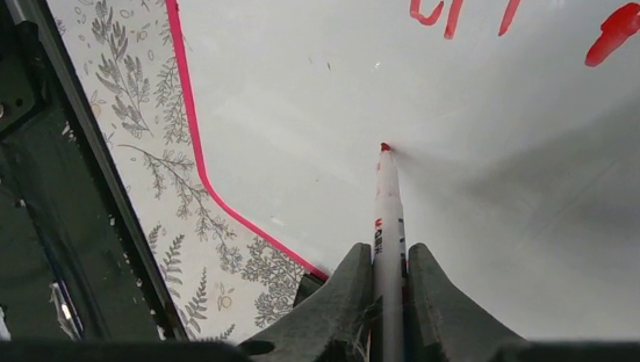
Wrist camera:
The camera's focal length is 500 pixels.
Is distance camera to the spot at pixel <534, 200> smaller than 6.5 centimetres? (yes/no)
No
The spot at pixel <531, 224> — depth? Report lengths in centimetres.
17.1 centimetres
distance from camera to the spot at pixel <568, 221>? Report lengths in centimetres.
15.9 centimetres
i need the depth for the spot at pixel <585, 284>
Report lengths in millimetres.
171 millimetres
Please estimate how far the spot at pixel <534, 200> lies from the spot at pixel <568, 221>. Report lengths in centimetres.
1.3 centimetres
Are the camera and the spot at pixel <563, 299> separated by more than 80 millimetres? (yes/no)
Yes
